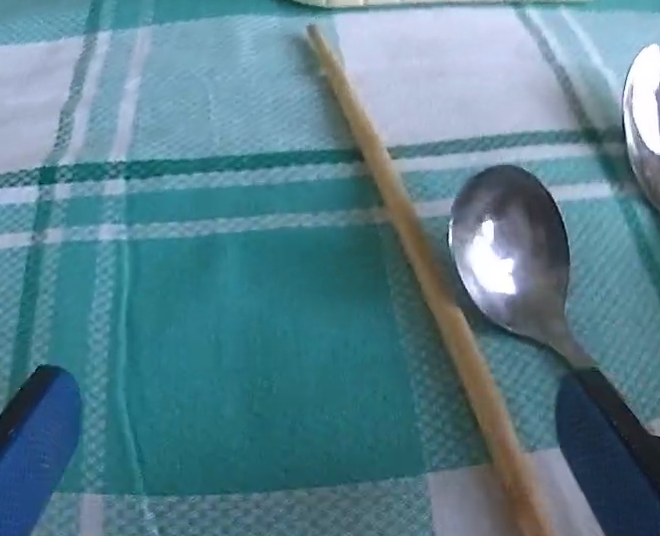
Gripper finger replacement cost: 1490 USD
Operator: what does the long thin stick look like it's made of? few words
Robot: wood or bamboo
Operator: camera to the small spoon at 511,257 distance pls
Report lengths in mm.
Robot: 149 millimetres
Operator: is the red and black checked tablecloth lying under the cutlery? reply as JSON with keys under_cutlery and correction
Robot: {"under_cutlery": true, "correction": "the tablecloth is green and white, not red and black"}
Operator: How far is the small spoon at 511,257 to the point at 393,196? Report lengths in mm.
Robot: 39 millimetres
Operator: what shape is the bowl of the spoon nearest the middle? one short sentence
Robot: The spoon's bowl is oval.
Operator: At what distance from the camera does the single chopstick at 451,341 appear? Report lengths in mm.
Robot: 147 millimetres
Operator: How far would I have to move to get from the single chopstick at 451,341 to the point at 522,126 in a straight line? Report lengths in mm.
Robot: 85 millimetres
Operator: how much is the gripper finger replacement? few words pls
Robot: 1490 USD
